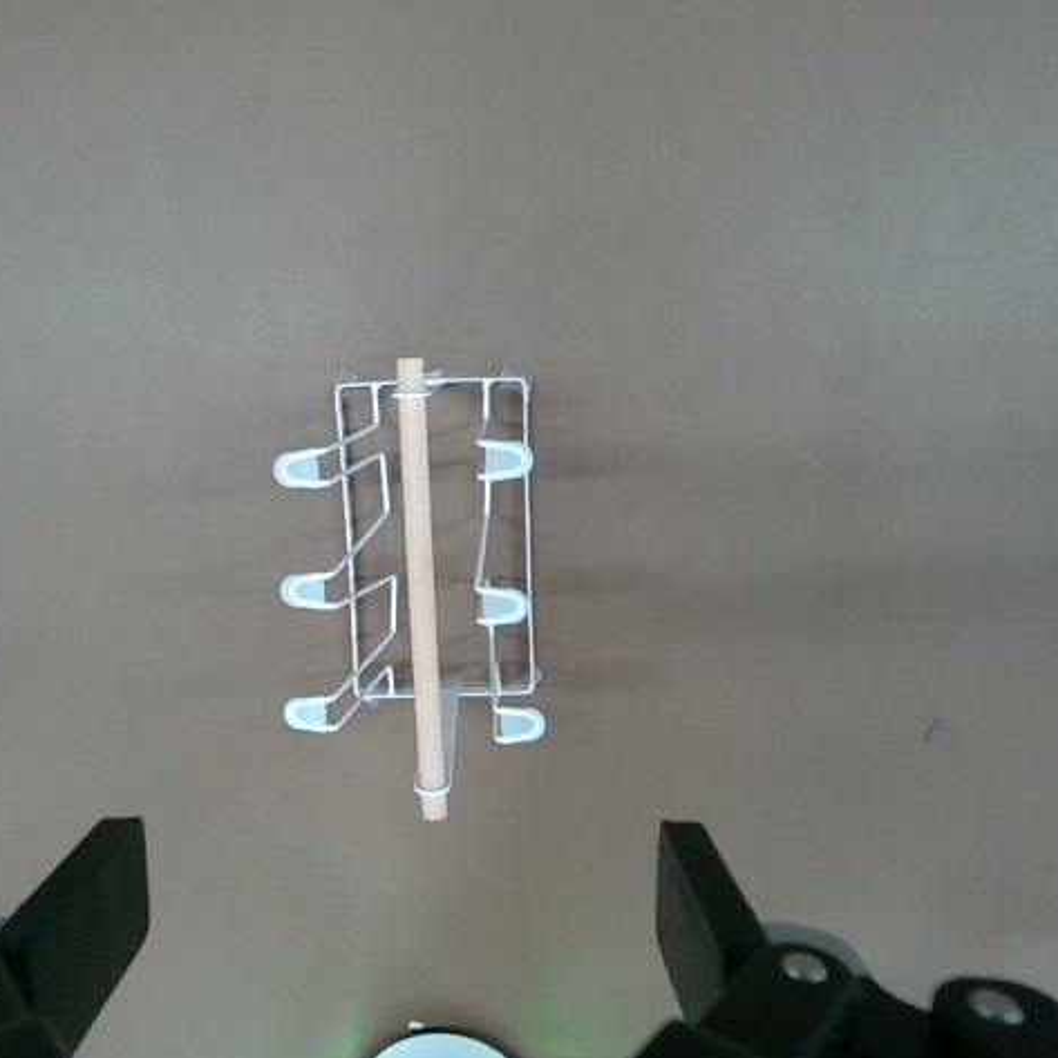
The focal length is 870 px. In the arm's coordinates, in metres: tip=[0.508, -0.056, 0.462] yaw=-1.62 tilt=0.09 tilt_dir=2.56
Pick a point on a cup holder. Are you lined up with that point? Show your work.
Cup holder: pixel (417, 571)
Where the gripper would land: (470, 528)
Error right in the image ≈ -0.023 m
Error up in the image ≈ 0.003 m
Image right, in the arm's axes = (cos(yaw), sin(yaw)) = (cos(-1.62), sin(-1.62)) = (-0.049, -0.999)
Image up, in the arm's axes = (-sin(yaw), cos(yaw)) = (0.999, -0.049)
Move = error right × image right + error up × image up = -0.023 × (-0.049, -0.999) + 0.003 × (0.999, -0.049) = (0.004, 0.023) m
Target = tip + move = (0.508, -0.056) + (0.004, 0.023) = (0.512, -0.033) m
Length of the move = √(0.004² + 0.023²) = 0.023 m
Lined up (within 0.02 m)? 0.023 ≥ 0.02, so no
